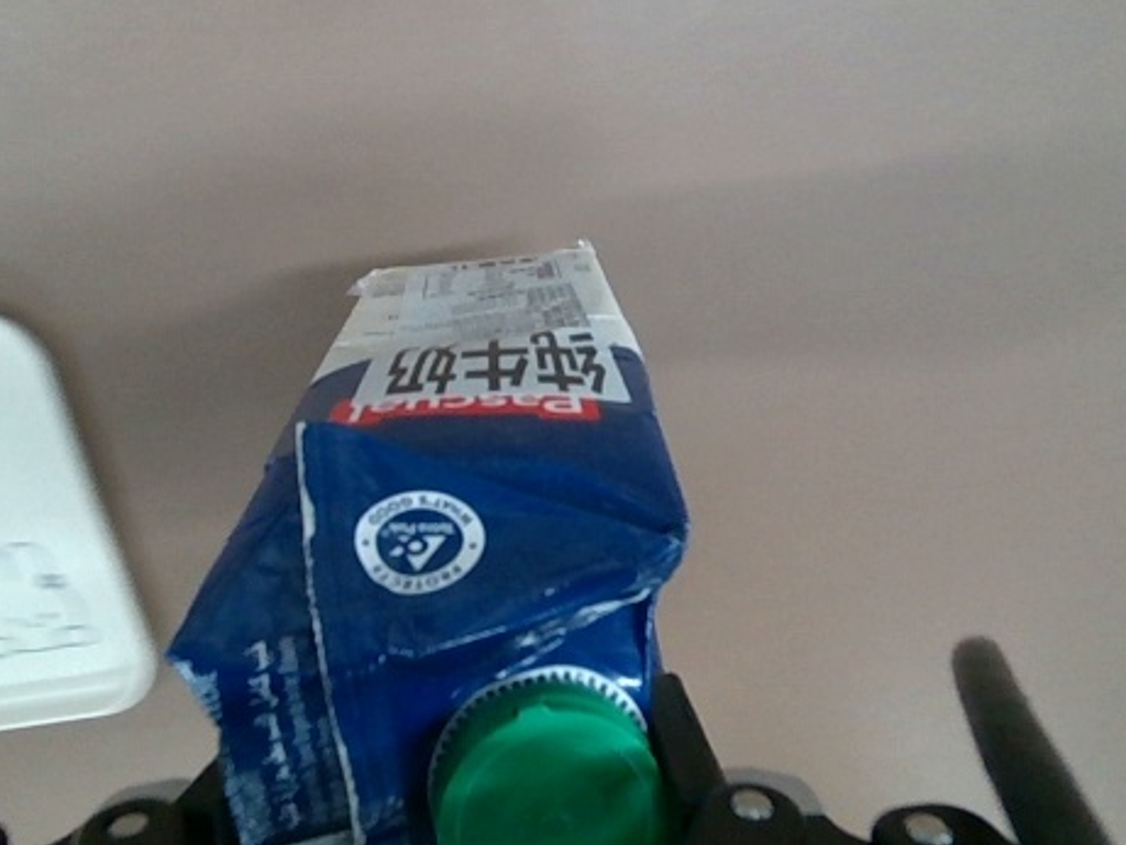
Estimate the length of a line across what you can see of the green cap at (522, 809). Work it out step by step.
Real size ≈ 3.0 cm
Edges: (433, 809), (665, 809)
Size in pixels = 665 - 433 = 232 px
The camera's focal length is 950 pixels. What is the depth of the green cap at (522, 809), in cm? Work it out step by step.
Depth = focal length * real size / size in pixels = 950 * 3.0 / 232 = 12.3 cm
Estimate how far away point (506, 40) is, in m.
0.387
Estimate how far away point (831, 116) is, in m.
0.398
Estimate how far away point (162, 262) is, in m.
0.417
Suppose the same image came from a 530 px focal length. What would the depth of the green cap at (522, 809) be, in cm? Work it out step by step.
Depth = focal length * real size / size in pixels = 530 * 3.0 / 232 = 6.9 cm
